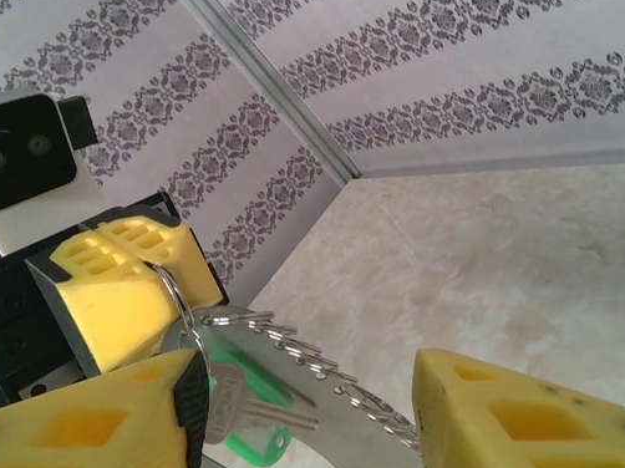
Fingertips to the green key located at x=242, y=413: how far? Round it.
Around 7 centimeters.
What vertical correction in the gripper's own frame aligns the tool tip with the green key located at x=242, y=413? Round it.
Down: 6 centimeters.
